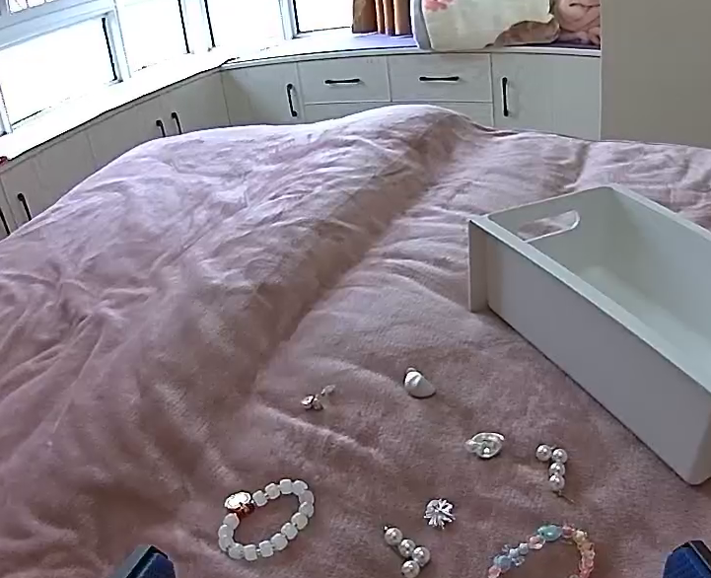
Is the gap between the camera and point [138, 318] smaller than 1 m?
Answer:
yes
Check which of point [595, 459] and point [129, 380] is farther from the camera.
Answer:
point [129, 380]
I need to know which is nearer the camera, point [349, 398] or point [644, 192].
Answer:
point [349, 398]
